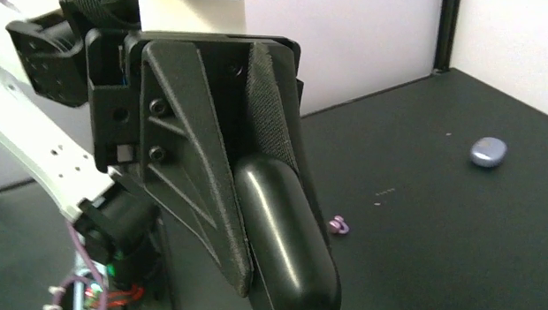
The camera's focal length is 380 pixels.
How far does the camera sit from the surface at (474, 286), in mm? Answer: 458 millimetres
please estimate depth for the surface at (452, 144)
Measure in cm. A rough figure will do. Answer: 67 centimetres
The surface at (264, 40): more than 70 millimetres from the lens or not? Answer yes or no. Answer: yes
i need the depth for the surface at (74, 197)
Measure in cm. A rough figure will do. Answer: 41 centimetres
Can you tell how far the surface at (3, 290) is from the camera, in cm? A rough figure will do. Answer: 53 centimetres
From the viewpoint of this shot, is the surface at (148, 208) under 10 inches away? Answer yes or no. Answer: no
